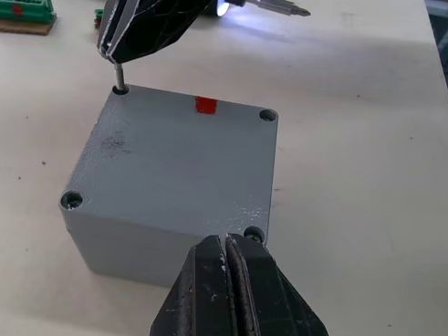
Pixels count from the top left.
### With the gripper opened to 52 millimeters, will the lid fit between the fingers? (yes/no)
no

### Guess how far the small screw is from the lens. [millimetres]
157 millimeters

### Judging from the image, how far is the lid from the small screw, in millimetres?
48 millimeters

